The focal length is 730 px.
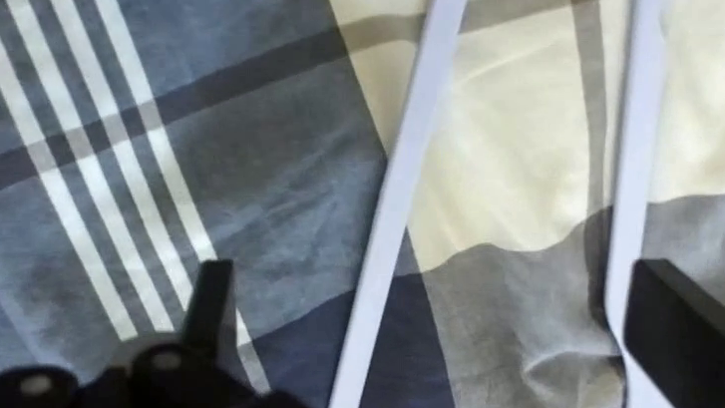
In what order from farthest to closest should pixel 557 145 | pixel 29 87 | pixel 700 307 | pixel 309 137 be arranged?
1. pixel 557 145
2. pixel 309 137
3. pixel 29 87
4. pixel 700 307

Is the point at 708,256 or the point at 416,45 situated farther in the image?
the point at 708,256

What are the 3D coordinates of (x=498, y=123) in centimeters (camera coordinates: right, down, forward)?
(4.3, -2.6, 23.6)

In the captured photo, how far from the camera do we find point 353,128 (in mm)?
225

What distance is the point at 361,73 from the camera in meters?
0.221

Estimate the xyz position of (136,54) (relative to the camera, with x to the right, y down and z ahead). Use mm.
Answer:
(-63, -42, 200)

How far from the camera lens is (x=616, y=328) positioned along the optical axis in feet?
0.916

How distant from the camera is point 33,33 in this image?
0.189m

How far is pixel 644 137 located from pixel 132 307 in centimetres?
17.6

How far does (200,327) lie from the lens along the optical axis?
0.124 m

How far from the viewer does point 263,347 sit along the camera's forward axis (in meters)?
0.243

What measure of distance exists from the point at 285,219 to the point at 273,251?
1.1 cm

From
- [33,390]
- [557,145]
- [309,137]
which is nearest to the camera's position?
[33,390]

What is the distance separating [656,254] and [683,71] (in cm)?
6.7

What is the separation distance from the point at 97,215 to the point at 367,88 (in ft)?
0.295

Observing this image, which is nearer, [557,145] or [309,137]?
[309,137]

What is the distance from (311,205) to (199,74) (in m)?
0.054

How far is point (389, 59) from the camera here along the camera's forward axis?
8.75 inches

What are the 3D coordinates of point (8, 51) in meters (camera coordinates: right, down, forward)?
(-0.095, -0.041, 0.188)

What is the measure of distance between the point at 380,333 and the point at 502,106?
86mm

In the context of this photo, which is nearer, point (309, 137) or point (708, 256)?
point (309, 137)

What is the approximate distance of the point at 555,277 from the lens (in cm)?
26.5

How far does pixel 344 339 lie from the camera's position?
25.0 cm
